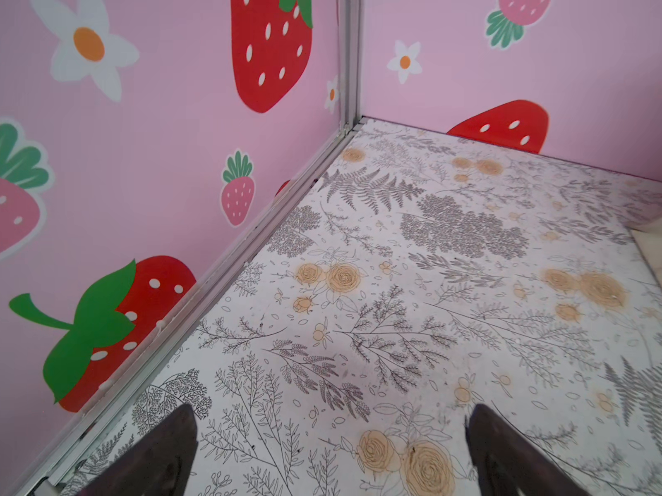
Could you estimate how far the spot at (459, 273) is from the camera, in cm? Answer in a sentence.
Seen from the camera, the spot at (459, 273) lies at a depth of 31.5 centimetres.
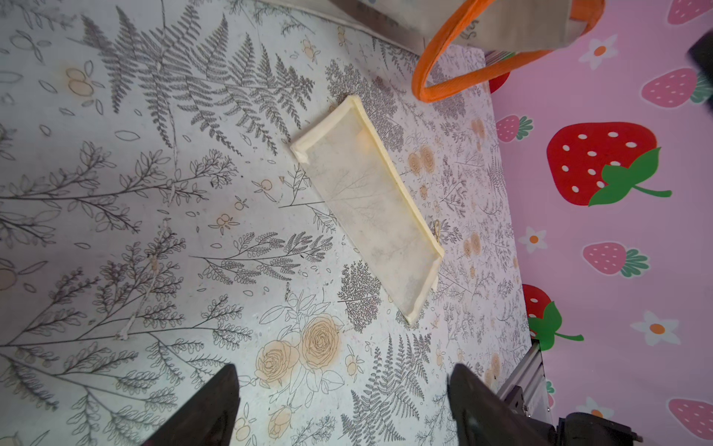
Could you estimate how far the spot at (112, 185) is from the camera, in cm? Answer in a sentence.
Seen from the camera, the spot at (112, 185) lies at a depth of 13.7 centimetres.
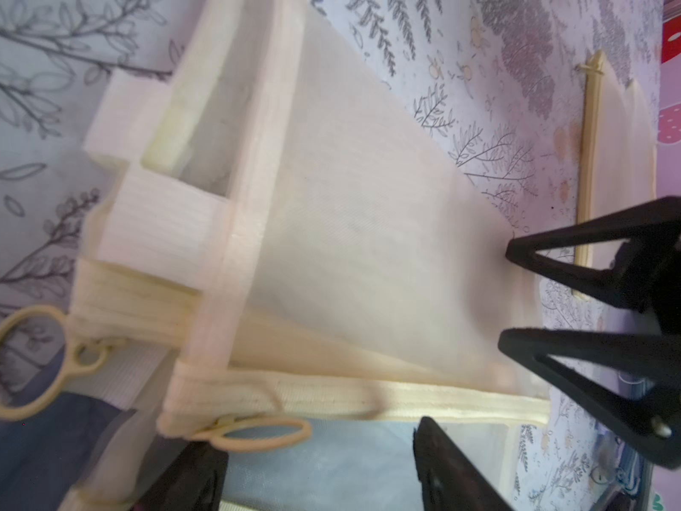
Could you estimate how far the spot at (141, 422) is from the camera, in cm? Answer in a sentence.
Seen from the camera, the spot at (141, 422) lies at a depth of 7.9 centimetres.
